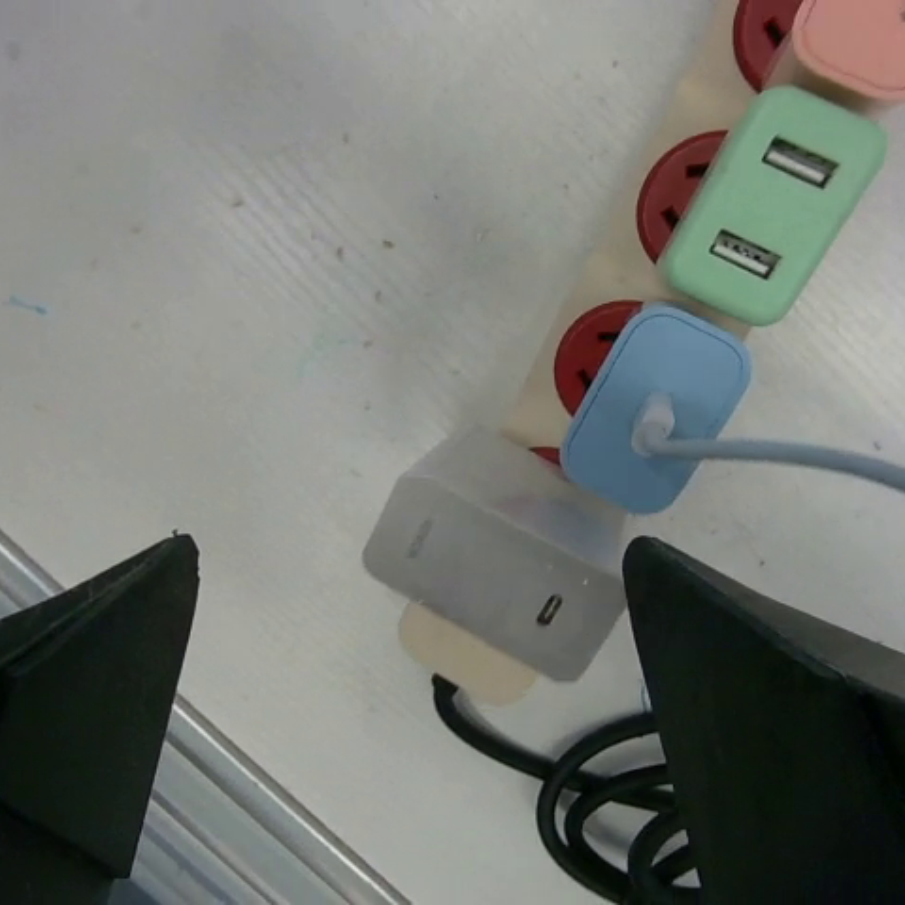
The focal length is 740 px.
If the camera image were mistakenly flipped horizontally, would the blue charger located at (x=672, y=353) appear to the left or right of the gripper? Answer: left
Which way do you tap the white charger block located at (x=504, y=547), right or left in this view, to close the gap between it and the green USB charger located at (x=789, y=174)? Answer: right
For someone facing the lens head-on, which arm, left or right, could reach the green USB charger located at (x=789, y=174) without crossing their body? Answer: left
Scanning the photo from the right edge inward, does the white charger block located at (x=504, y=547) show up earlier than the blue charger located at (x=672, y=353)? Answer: no
